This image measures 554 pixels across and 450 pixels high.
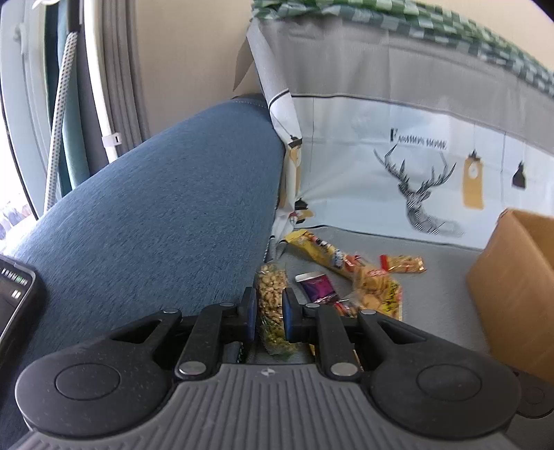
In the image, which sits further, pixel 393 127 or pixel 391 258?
pixel 393 127

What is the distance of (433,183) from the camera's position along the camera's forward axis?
438 mm

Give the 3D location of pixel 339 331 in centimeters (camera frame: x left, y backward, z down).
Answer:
(-2.4, -8.1, 3.4)

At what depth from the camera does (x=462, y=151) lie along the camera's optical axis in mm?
413

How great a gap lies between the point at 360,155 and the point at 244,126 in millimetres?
239

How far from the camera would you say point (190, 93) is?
648mm

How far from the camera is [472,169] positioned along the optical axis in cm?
41.8

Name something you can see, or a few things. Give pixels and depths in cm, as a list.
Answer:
- grey seat cover (432, 294): 28.4 cm
- yellow packet (315, 249): 32.0 cm
- blue armrest (155, 207): 15.1 cm

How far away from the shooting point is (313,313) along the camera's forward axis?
105mm

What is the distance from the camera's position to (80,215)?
0.124 meters

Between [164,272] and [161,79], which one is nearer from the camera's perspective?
[164,272]

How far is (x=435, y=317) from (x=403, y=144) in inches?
13.20

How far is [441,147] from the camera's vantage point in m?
0.419

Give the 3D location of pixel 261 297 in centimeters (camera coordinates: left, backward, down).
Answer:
(0.7, -20.7, 5.4)

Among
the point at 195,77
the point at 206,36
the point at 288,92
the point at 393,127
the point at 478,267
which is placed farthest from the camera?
the point at 195,77

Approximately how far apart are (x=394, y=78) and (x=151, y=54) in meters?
0.669

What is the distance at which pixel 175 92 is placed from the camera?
2.125 ft

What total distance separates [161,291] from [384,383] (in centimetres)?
10.5
